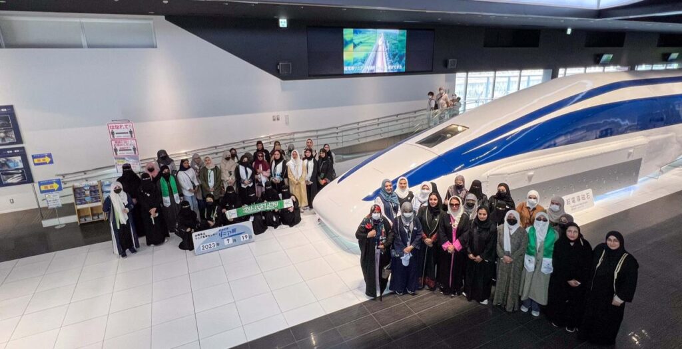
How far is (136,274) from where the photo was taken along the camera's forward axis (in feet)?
18.9

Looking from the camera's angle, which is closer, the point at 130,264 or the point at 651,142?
the point at 130,264

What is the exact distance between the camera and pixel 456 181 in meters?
5.64

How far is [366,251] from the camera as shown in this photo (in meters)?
4.82

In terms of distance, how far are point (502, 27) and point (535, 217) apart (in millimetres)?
11172

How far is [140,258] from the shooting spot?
628cm

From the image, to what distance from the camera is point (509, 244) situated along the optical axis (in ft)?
14.3

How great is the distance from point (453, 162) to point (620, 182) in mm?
4446

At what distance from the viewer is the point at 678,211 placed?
7293mm

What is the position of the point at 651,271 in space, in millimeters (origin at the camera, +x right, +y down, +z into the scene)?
(4573, 1431, 5328)

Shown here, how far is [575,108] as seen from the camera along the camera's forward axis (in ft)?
23.7

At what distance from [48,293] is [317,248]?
4040 mm

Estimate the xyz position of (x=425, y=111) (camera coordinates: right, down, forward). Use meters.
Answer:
(2.71, -2.02, 11.53)

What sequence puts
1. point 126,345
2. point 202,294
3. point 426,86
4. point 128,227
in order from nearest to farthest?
point 126,345 → point 202,294 → point 128,227 → point 426,86

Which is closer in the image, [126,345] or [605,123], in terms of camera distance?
[126,345]

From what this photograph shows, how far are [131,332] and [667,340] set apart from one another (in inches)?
247

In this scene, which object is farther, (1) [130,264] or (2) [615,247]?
(1) [130,264]

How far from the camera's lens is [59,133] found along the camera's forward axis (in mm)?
8039

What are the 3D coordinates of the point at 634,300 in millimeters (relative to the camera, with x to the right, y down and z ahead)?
(3818, 1647, 4711)

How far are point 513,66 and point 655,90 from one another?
602 centimetres

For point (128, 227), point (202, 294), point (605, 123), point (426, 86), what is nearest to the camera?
point (202, 294)

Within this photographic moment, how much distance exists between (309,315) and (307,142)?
4.07 meters

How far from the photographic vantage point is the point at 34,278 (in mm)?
5703
